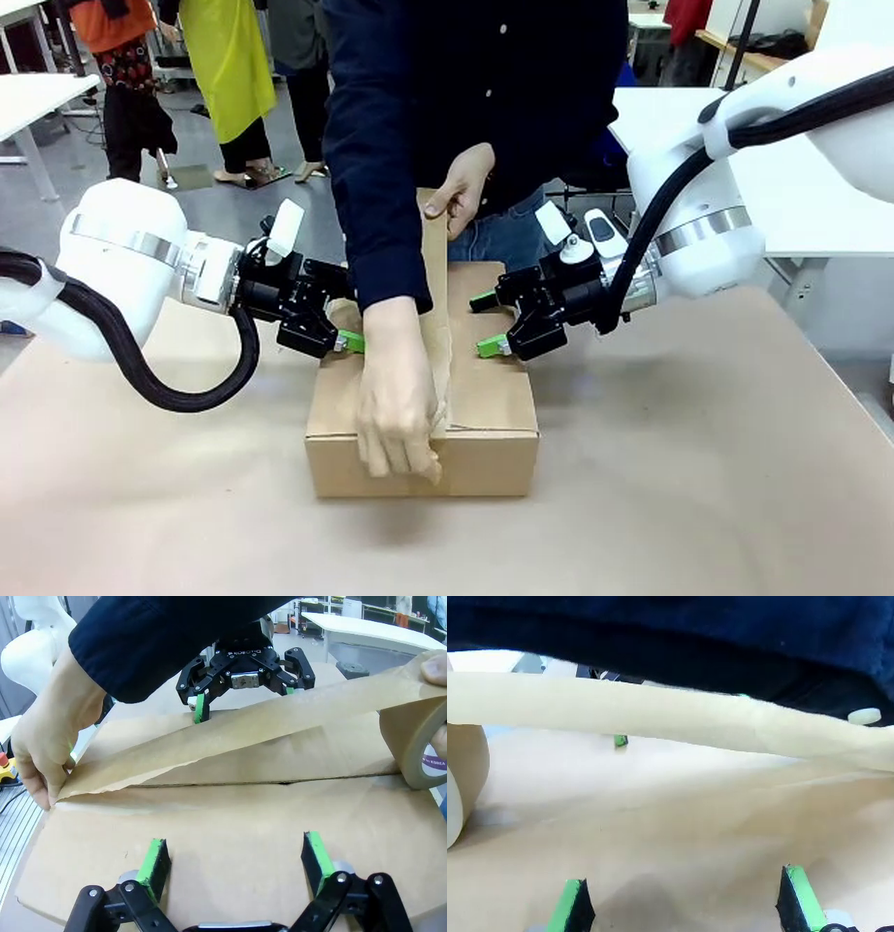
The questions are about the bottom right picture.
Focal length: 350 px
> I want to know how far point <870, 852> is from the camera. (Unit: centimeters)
26.1 cm
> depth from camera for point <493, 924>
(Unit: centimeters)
25.5 cm
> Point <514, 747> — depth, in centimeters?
46.0 cm
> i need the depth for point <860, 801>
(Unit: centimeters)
30.3 cm
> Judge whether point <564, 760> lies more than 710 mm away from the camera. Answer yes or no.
No
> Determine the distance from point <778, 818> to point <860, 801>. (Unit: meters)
0.086 m
